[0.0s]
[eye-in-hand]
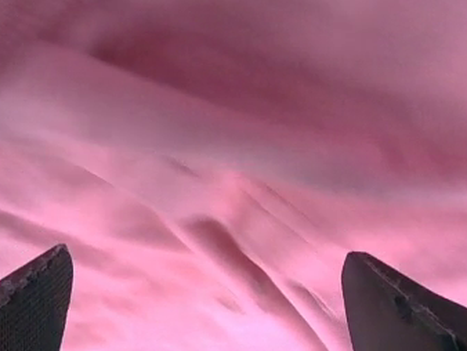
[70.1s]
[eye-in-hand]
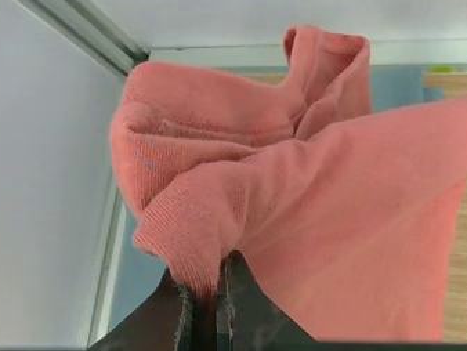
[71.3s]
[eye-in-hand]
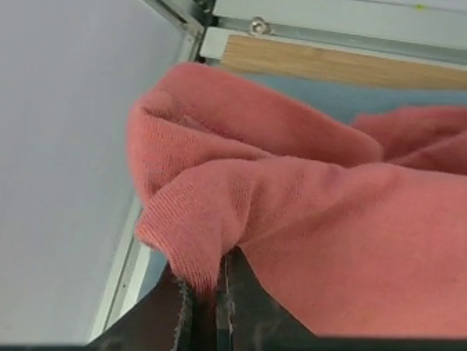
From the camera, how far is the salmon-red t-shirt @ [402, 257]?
It's about 19.1 centimeters away.
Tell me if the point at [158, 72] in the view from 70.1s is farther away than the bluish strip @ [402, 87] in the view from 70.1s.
Nope.
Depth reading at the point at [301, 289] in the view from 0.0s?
Depth: 21.5 centimeters.
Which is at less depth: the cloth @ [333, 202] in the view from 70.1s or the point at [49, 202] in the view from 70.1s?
The cloth @ [333, 202] in the view from 70.1s sits closer.
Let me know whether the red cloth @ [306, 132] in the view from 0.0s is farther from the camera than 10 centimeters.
Yep.
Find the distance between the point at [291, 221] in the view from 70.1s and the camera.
It's about 17.1 centimeters away.
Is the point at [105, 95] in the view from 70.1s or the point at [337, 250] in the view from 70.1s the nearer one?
The point at [337, 250] in the view from 70.1s is nearer.
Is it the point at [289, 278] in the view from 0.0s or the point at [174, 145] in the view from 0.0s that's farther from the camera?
The point at [289, 278] in the view from 0.0s is deeper.
